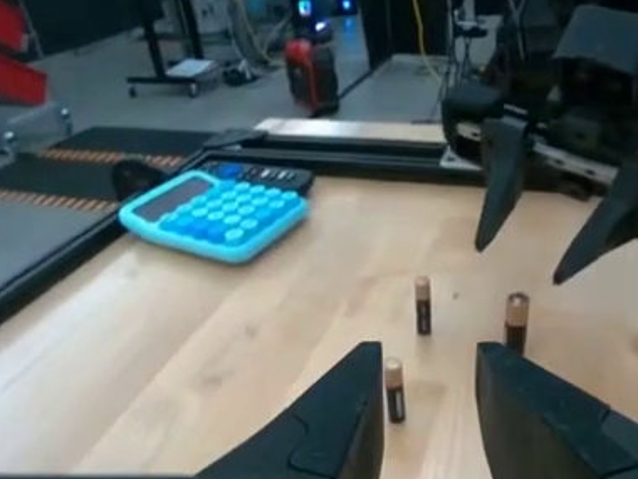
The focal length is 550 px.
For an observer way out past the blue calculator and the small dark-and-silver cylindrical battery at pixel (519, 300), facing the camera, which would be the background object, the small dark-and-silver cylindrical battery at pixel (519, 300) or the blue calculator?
the small dark-and-silver cylindrical battery
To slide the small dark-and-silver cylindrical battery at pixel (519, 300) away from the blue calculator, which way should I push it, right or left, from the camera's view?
right
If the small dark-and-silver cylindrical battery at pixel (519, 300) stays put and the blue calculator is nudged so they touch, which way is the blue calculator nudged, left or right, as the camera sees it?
right
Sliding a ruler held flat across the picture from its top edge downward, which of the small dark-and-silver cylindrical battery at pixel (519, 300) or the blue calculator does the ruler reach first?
the blue calculator
